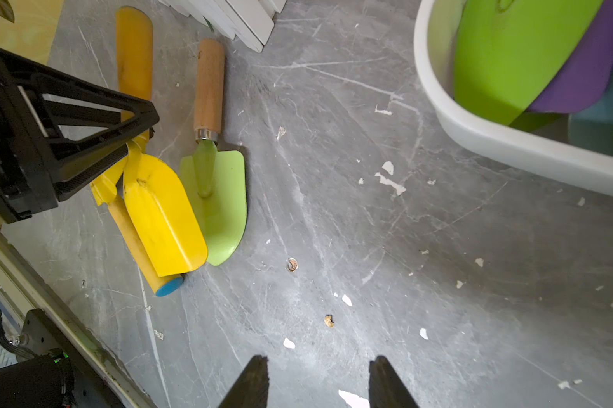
Check whether the purple shovel at (576,87) sits less than 400 millimeters away from the jaw tips. Yes or no?
Answer:
Yes
How much do the fingers need to go left or right to get in line with the white storage box at (555,160)? Tell me briefly.
Answer:
Should be 92 millimeters to the right.
wrist view, fingers at the white storage box at (555,160), up or down? Tell me briefly.
Answer:
Looks like up.
